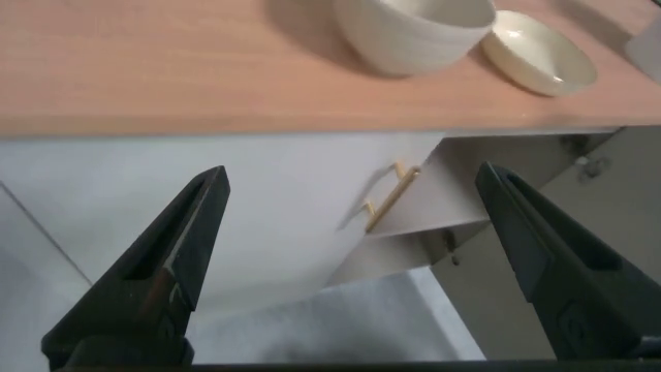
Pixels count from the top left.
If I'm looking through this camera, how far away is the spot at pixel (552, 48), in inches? Around 17.0 inches.
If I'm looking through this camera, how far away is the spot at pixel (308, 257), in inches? Around 22.4 inches.
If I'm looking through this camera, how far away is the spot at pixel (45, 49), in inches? Around 6.7 inches.
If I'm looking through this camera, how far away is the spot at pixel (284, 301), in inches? Around 30.8 inches.
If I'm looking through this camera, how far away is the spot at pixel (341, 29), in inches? Around 11.0 inches.
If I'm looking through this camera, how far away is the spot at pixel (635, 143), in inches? Around 20.3 inches.
